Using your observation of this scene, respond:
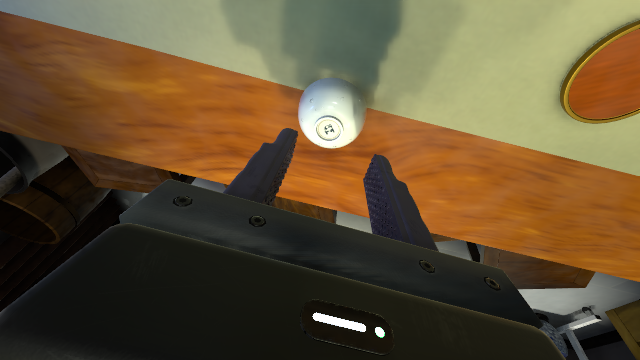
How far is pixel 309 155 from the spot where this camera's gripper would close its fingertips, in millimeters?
96

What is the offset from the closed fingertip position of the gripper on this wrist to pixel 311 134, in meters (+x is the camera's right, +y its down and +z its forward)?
(-0.017, -0.024, 0.039)

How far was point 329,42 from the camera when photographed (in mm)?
198

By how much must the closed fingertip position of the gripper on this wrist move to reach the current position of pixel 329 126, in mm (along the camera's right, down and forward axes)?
(-1, -29, 28)

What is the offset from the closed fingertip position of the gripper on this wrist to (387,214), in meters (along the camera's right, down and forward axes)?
(0.024, 0.034, -0.064)

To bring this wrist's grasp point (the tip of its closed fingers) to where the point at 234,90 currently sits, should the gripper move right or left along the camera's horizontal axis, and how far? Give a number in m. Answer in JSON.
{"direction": "left", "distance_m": 0.091}

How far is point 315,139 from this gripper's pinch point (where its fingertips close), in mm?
49

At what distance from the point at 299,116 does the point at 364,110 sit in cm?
5.8

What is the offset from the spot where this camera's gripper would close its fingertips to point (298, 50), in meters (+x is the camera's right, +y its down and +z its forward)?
(-0.027, -0.090, 0.020)

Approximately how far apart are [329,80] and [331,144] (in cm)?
5.5

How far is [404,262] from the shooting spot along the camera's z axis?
7.1 cm

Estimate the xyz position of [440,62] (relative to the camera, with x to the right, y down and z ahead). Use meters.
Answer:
(0.096, -0.093, 0.197)

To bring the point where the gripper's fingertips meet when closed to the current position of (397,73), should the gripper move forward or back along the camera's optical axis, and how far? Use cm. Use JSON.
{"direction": "forward", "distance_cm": 2.2}

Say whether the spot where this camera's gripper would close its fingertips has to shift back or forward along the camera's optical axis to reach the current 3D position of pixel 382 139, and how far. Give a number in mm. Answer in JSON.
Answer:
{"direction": "forward", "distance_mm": 66}

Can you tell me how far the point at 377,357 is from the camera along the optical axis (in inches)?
1.79

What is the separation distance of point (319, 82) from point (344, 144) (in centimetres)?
5.9

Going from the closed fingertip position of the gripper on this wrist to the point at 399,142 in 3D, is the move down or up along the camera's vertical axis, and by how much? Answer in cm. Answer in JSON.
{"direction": "up", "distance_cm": 2.1}

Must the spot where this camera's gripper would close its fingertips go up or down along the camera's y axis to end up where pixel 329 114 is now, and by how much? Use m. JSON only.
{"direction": "up", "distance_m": 0.037}

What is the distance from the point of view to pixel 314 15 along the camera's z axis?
0.187m

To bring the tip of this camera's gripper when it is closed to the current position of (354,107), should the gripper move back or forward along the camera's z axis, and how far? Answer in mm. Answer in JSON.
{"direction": "forward", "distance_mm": 23}
